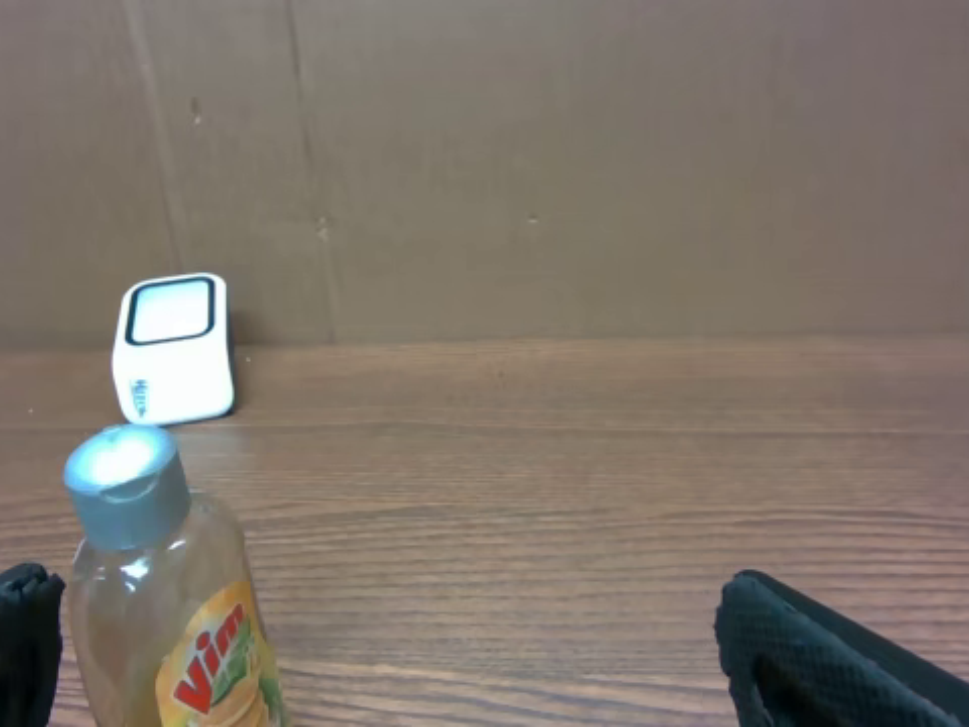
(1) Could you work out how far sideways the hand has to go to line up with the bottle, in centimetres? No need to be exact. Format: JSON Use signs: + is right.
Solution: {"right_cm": -7}
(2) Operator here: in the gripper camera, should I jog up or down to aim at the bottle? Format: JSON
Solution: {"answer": "down"}
